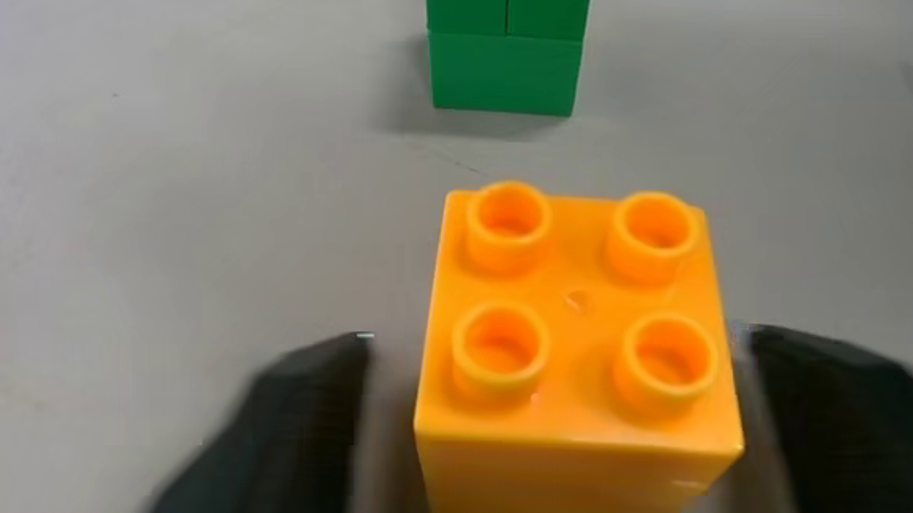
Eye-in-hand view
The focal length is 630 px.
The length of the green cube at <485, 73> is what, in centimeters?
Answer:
approx. 3.2 cm
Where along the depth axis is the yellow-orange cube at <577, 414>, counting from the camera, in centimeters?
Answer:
approx. 6.6 cm
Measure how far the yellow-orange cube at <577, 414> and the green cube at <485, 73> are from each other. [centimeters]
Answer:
approx. 9.4 cm
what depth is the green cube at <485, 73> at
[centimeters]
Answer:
approx. 13.5 cm
